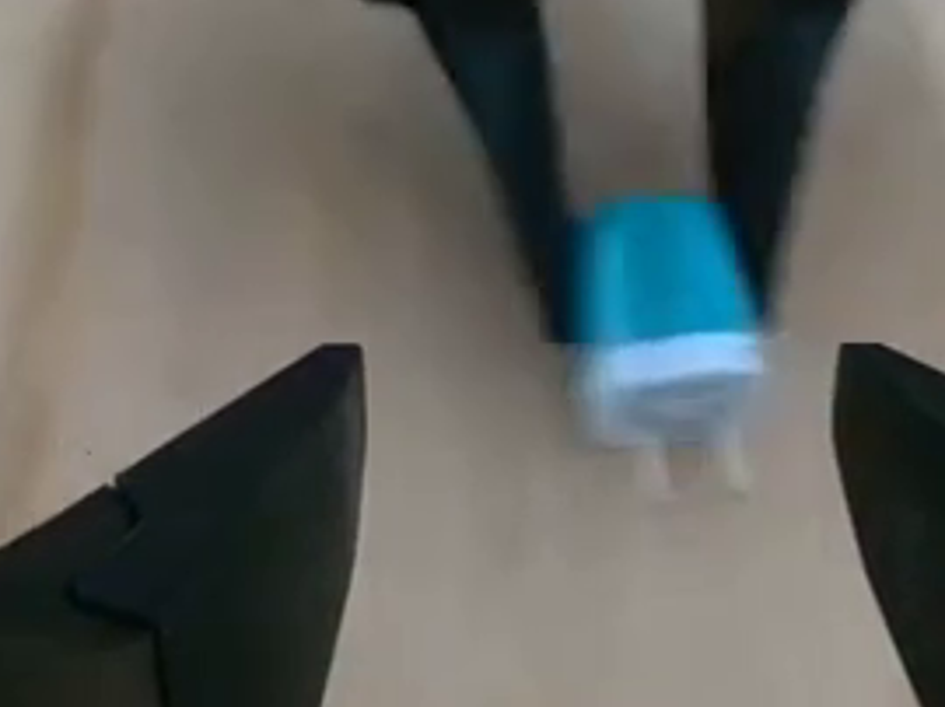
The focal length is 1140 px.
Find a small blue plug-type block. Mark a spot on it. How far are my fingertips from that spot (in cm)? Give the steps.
Where the fingertips would meet: pixel (604, 388), depth ≈ 10.9 cm
Small blue plug-type block: pixel (666, 306), depth ≈ 18.2 cm
Forward = object depth − fingertip depth = 18.2 − 10.9 = 7.3 cm
Right of the fingertips ≈ 1.7 cm
Down from the fingertips ≈ -0.1 cm
Total distance = √(forward² + right² + down²) = √(7.3² + 1.7² + (-0.1)²) = 7.5 cm
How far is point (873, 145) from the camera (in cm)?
24.2
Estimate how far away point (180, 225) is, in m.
0.213
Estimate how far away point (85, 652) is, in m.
0.051
